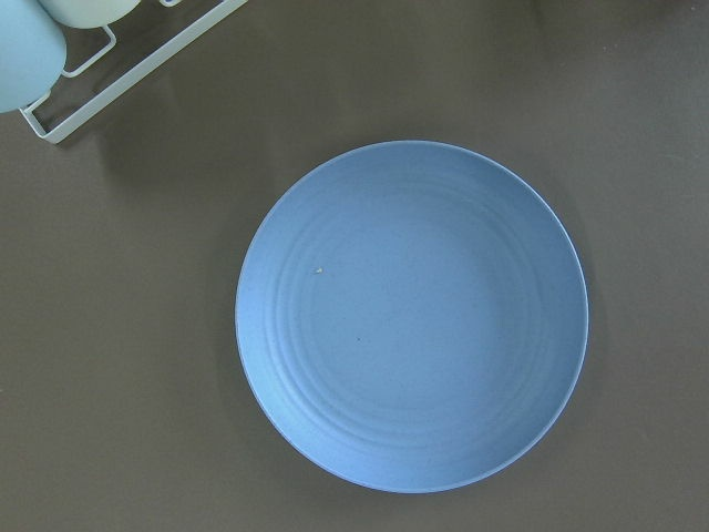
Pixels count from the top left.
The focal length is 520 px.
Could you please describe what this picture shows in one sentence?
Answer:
A blue plate with a couple of tiny specks on it sits on a dark grey-brown surface, with part of a white rack and two pale, rounded items in the top left corner.
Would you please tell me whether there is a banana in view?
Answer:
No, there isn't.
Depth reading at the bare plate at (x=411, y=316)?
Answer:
35.5 centimetres.
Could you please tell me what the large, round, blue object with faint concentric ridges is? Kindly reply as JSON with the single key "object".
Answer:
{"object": "plate"}
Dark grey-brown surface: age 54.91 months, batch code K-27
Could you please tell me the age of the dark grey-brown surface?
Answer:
54.91 months
